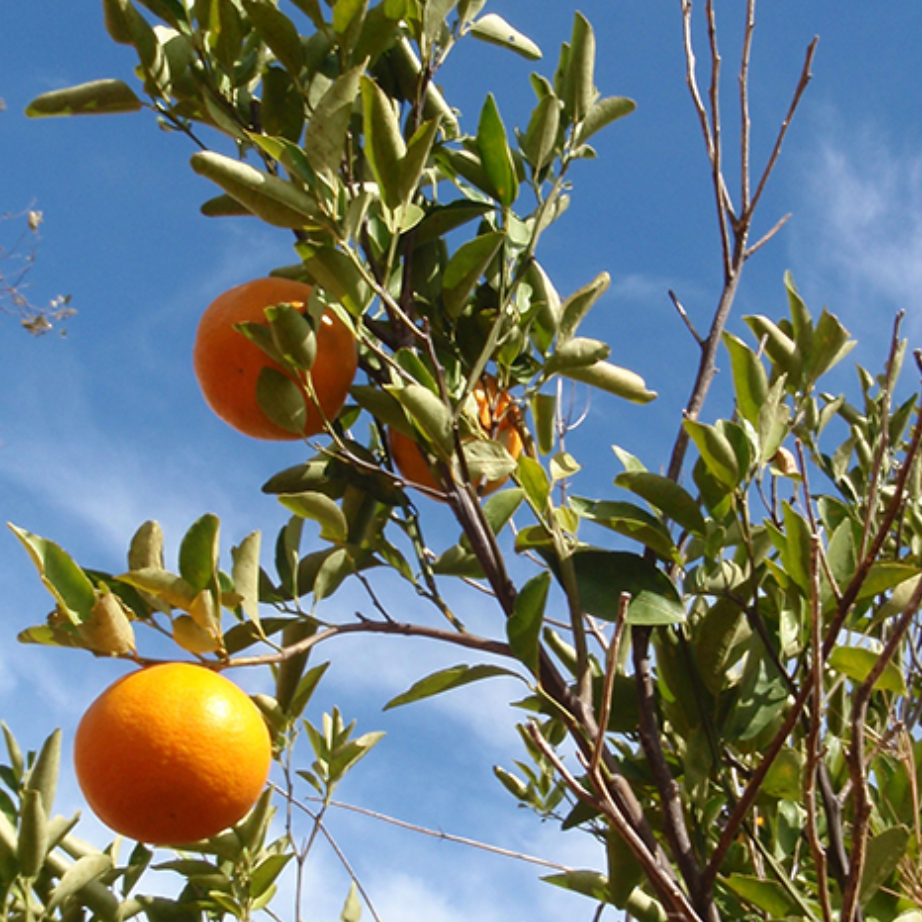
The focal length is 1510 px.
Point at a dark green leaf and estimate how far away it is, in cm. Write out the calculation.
Location: (448, 681)
Opposite edges: (384, 707), (509, 669)
Size in pixels = √((509 − 384)² + (707 − 669)²) = 131 px
Actual size ≈ 5.1 cm
Depth = focal length × actual size / size in pixels = 1510 × 5.1 / 131 = 58.8 cm
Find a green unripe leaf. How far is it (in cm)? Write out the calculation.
Location: (86, 99)
Opposite edges: (26, 107), (139, 97)
Size in pixels = √((139 − 26)² + (107 − 97)²) = 113 px
Actual size ≈ 4.7 cm
Depth = focal length × actual size / size in pixels = 1510 × 4.7 / 113 = 62.8 cm
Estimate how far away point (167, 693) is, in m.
0.598
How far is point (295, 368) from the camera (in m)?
0.593
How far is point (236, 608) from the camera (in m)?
0.615
